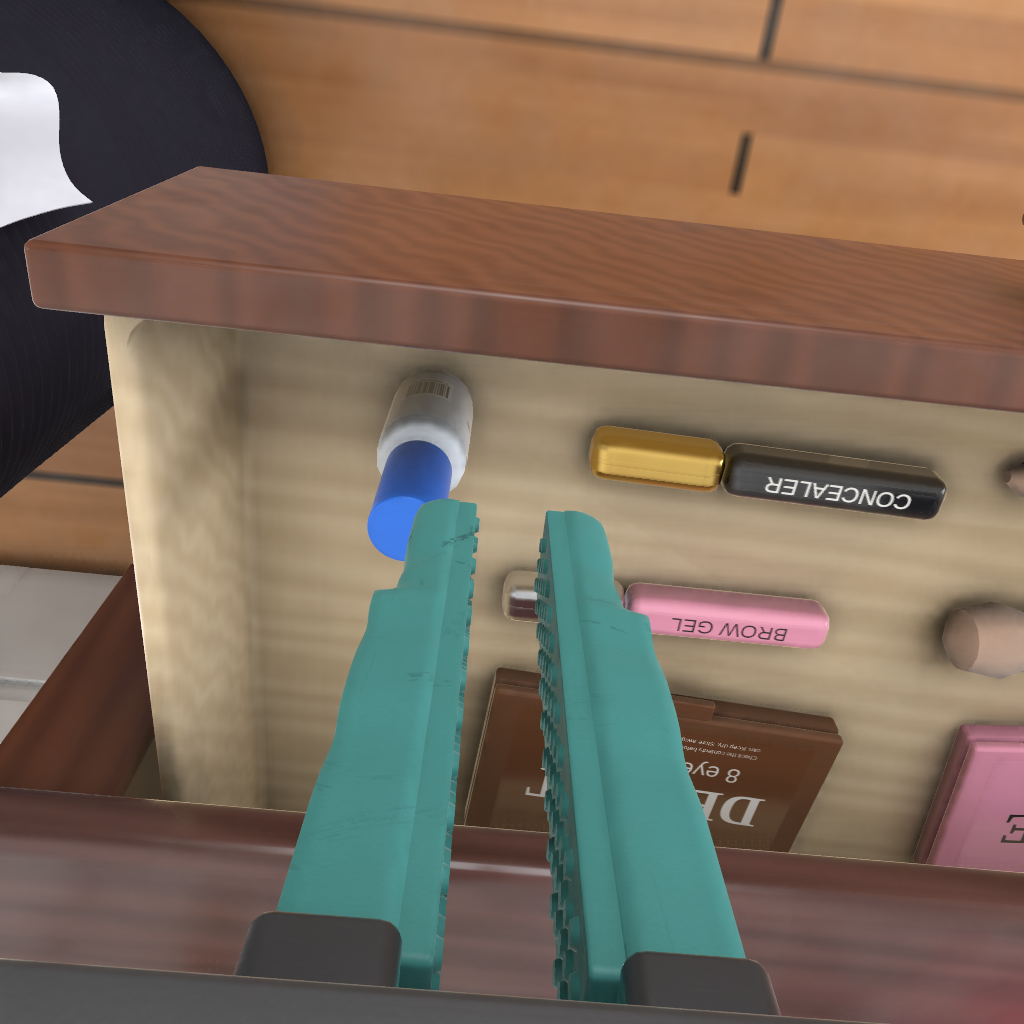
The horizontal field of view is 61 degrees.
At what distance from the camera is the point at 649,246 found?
0.753 feet

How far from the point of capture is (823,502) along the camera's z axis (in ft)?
0.952

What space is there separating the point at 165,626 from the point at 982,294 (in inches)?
9.24

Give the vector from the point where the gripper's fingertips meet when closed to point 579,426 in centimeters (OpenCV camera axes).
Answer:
(2.4, -3.5, 12.7)

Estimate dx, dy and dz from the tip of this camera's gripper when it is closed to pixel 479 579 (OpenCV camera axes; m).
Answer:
(-0.011, 0.019, 0.157)

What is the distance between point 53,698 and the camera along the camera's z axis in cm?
29.4

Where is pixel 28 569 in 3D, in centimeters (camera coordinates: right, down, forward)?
(-59.1, 7.0, 106.6)

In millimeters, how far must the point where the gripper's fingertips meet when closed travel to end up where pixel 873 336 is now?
87

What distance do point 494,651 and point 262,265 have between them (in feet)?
0.663

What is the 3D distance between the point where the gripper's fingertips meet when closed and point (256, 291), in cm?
7.2

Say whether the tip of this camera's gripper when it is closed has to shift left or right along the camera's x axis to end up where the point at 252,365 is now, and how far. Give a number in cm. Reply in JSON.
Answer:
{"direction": "left", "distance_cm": 8.4}

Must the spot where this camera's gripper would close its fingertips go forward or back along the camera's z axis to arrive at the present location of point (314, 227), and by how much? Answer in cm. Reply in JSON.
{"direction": "forward", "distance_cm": 3.9}

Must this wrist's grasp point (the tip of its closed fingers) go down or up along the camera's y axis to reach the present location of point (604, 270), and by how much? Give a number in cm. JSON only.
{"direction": "up", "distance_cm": 6.2}

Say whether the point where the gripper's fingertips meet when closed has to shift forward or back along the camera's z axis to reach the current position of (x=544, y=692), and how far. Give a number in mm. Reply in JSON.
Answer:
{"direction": "back", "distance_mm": 41}

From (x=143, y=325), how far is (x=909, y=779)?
0.345 m

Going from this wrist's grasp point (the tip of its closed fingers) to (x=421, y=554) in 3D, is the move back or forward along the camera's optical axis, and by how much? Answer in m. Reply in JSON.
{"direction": "back", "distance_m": 0.026}

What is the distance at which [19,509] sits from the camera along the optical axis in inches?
41.25

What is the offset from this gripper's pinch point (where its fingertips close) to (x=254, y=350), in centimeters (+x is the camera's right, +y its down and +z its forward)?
(-8.3, -5.9, 11.5)

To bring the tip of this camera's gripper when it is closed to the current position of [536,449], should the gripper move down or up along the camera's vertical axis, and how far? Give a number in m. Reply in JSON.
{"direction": "up", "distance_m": 0.028}

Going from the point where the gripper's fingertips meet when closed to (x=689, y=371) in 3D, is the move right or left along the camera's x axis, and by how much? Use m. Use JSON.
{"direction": "right", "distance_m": 0.038}
